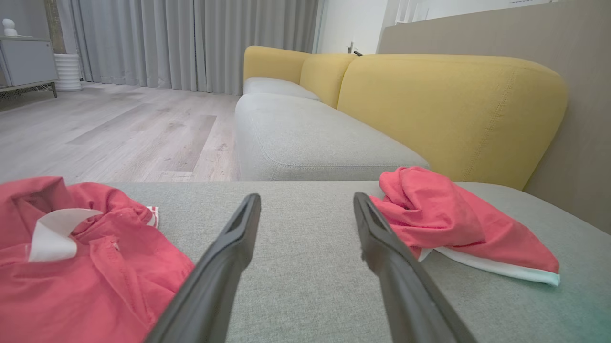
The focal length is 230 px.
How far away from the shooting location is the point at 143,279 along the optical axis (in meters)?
0.177

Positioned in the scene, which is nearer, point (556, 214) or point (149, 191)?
point (149, 191)

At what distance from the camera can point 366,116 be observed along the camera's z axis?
4.058 feet

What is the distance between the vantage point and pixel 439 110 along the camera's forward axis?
2.550 feet

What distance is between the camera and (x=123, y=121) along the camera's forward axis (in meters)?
1.684

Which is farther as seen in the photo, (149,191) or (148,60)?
(148,60)

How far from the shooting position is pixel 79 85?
91.73 inches

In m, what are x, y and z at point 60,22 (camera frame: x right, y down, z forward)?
(-2.563, -1.680, 2.236)

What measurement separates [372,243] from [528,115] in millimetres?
820

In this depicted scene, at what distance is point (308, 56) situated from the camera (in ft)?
8.324

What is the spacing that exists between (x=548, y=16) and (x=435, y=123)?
20.23 inches

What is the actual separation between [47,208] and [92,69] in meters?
3.885

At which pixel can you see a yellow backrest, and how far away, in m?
[448,105], 0.743 m

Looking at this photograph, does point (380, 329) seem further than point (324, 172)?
No

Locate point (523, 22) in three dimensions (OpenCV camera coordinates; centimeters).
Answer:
(78.7, -58.4, 79.7)

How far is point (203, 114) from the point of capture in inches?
83.88

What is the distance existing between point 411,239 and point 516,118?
25.83 inches

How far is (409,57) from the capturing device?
100.1 cm
